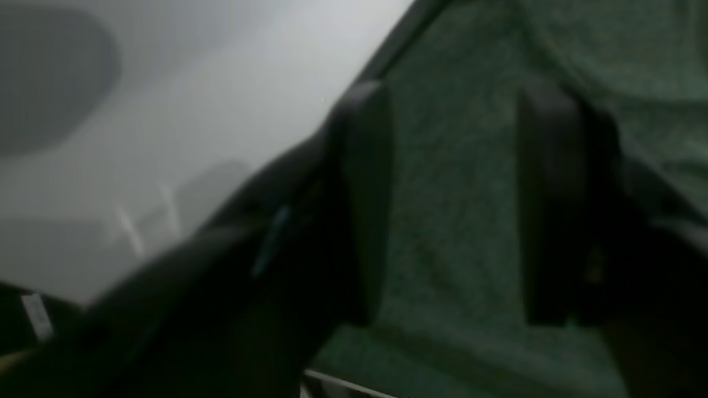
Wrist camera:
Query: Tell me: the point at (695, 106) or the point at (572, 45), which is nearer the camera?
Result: the point at (572, 45)
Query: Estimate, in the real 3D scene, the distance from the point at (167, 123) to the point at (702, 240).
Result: 17.7 centimetres
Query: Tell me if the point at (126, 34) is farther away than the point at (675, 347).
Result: yes
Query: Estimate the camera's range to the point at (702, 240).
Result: 6.6 centimetres
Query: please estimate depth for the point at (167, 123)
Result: 20.5 centimetres
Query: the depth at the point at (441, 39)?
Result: 23.1 centimetres
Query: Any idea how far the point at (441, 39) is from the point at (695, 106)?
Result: 18.7 centimetres
